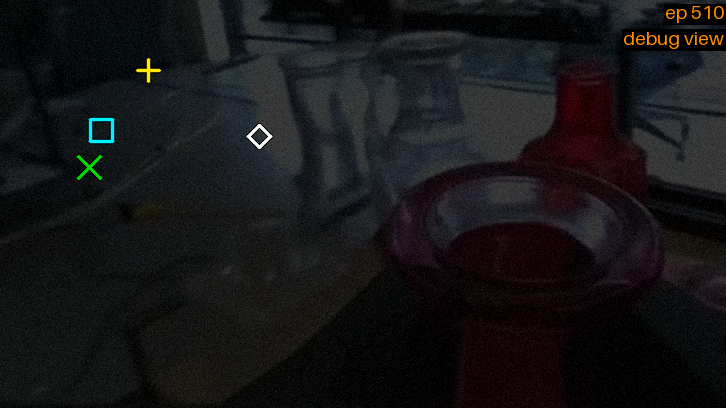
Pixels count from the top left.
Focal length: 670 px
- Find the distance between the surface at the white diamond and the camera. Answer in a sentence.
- The surface at the white diamond sits 11.9 feet from the camera.
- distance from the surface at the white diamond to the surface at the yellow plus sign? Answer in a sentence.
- The Euclidean distance from the surface at the white diamond to the surface at the yellow plus sign measures 5.6 feet.
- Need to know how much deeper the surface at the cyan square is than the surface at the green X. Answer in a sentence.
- Measured from the camera, the surface at the cyan square sits behind the surface at the green X by 2.6 feet.
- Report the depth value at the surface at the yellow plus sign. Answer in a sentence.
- By my estimate, the surface at the yellow plus sign is 16.1 feet from the camera.
